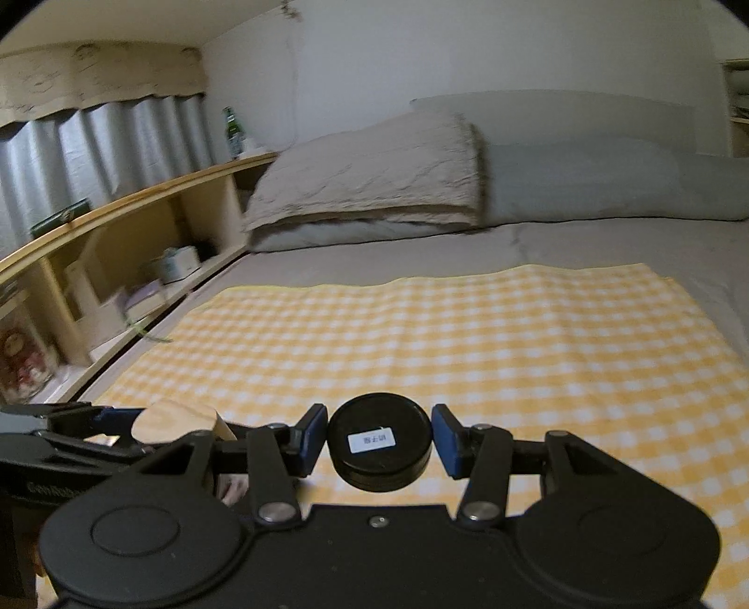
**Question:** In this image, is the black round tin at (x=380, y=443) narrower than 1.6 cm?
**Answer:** no

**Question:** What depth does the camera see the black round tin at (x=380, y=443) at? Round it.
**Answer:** 12 cm

